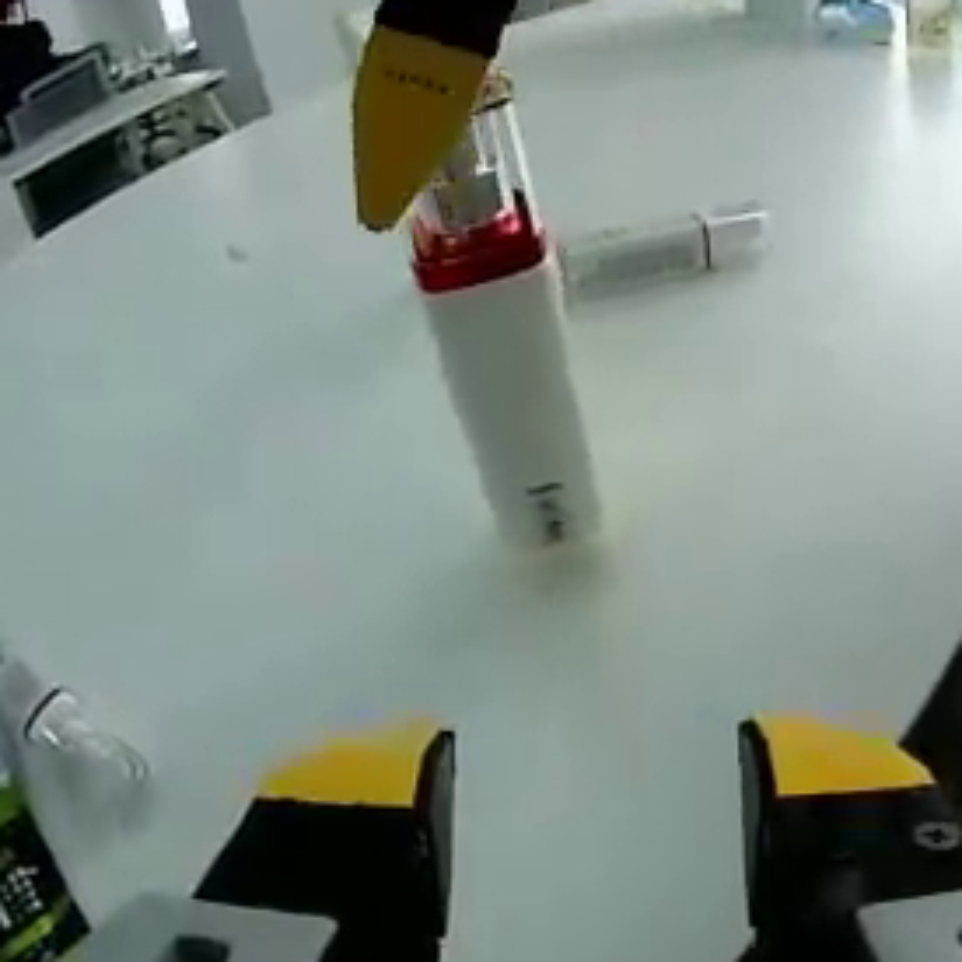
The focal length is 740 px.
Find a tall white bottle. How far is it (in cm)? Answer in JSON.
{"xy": [487, 274], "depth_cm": 19.5}
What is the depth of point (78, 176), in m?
2.350
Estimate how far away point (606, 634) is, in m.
0.236
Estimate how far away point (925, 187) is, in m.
0.473
